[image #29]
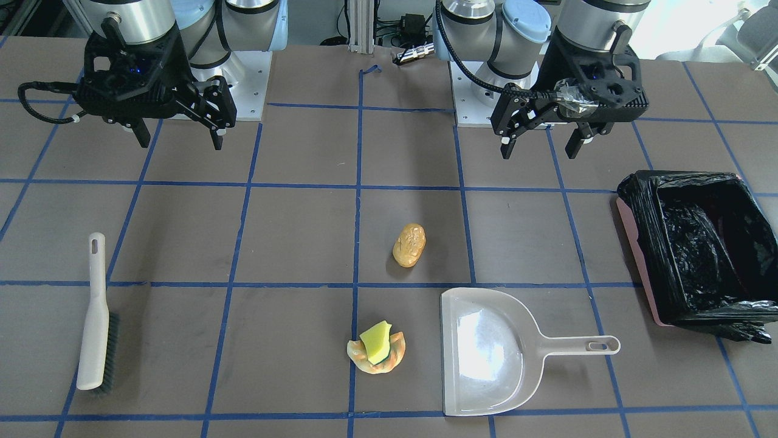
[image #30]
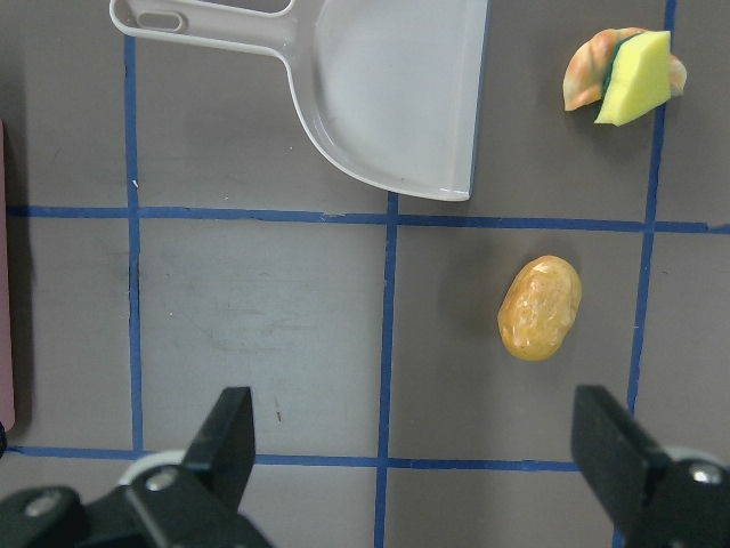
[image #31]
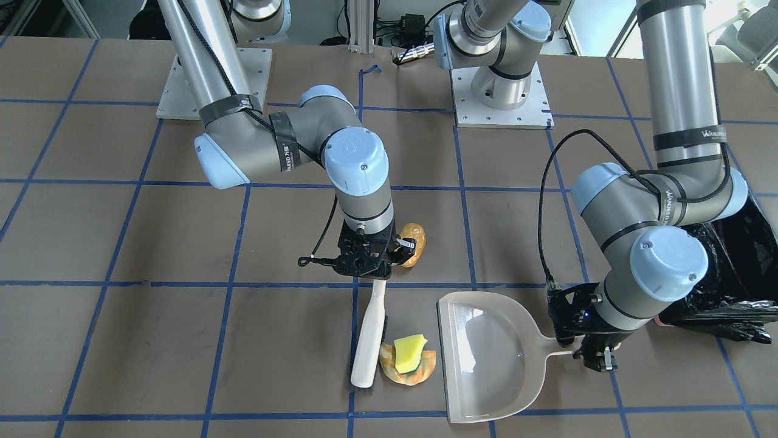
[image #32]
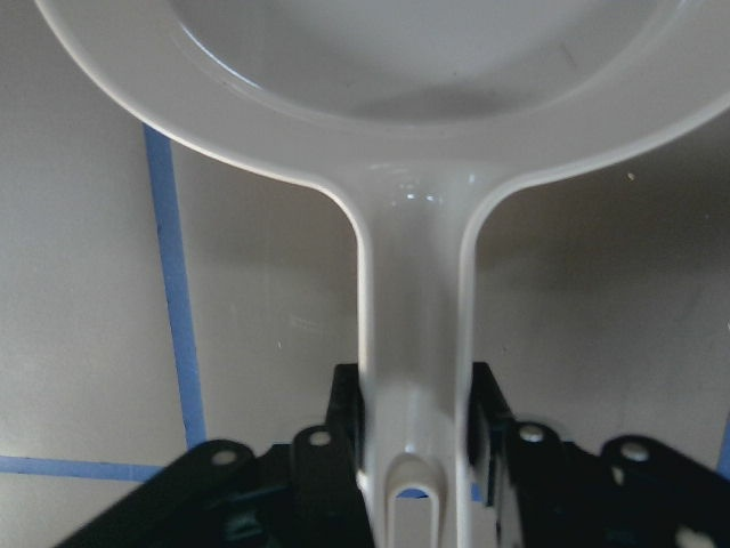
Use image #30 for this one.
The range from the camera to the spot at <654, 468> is one hundred seven millimetres.
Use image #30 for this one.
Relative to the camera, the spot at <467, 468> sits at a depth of five hundred twenty millimetres.
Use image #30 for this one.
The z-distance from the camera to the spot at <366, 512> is five hundred twenty-six millimetres.
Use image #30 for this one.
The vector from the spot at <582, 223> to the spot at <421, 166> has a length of one hundred fifty-eight millimetres.
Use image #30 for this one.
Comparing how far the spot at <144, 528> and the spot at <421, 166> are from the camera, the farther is the spot at <421, 166>.
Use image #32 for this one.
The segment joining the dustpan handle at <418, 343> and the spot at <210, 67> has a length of one hundred fourteen millimetres.
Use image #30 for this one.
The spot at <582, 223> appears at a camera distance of four hundred ninety-two millimetres.
